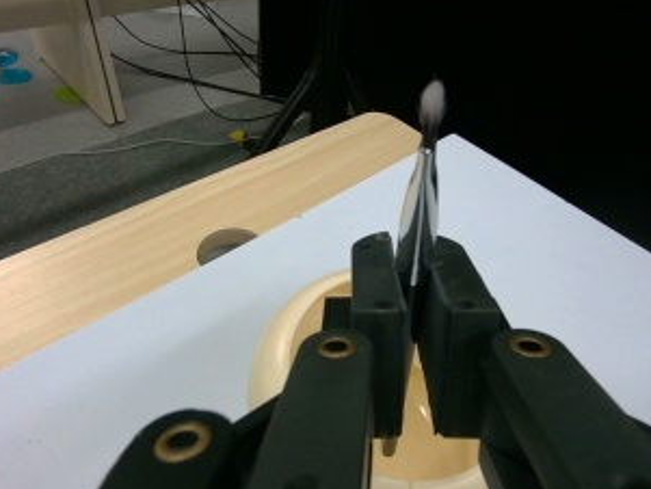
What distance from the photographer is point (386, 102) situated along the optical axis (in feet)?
4.024

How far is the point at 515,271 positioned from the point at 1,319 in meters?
0.336

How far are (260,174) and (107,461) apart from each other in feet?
0.839

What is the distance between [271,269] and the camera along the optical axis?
0.316m

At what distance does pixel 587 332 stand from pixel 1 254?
4.295 feet

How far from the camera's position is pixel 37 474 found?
0.220 metres

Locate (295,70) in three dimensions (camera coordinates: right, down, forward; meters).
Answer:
(-0.089, -0.531, 1.437)

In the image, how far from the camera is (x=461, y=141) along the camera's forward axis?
44.6 cm

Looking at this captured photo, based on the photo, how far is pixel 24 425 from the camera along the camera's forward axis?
0.235 meters

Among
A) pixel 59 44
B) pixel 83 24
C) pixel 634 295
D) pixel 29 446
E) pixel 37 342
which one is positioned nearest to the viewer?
pixel 29 446

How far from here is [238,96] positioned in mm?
1786

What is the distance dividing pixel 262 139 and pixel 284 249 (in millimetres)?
1099

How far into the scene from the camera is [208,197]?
390mm

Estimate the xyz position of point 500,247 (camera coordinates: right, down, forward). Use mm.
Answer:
(133, 2, 347)

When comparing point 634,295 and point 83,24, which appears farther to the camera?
point 83,24

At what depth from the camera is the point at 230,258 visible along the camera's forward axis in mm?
320

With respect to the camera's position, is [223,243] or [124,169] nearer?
[223,243]

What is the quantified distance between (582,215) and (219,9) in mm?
2172

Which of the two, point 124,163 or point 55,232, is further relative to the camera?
point 124,163

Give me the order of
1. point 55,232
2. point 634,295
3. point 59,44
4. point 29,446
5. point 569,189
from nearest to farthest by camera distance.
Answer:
point 29,446, point 634,295, point 569,189, point 55,232, point 59,44

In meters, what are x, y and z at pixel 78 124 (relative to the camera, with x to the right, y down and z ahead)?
(-0.797, -0.391, 1.589)

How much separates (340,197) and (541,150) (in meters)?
0.704

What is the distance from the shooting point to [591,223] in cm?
37.5
